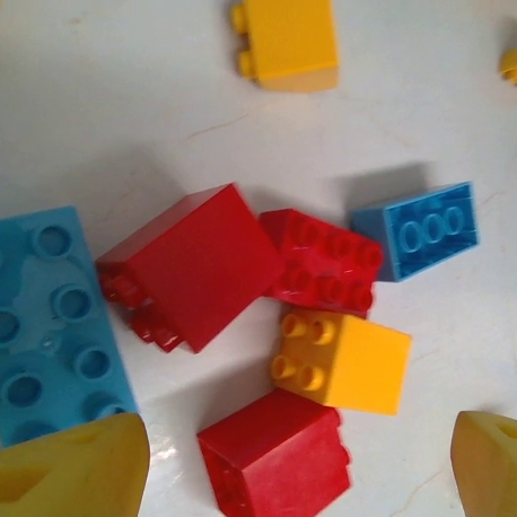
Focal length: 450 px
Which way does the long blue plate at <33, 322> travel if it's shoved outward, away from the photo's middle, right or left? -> left
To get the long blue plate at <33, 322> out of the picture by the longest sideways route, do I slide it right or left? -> right
